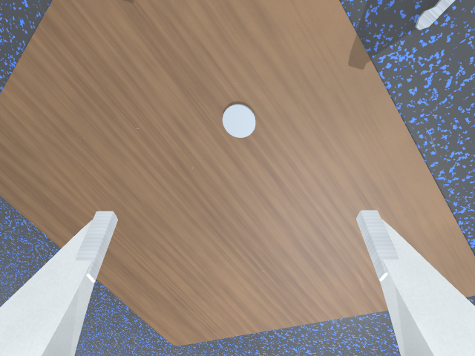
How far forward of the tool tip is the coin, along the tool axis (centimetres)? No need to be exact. 8 cm
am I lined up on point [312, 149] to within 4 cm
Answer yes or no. no
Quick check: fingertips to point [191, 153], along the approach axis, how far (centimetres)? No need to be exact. 8 cm
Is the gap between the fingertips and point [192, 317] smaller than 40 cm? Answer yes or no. yes
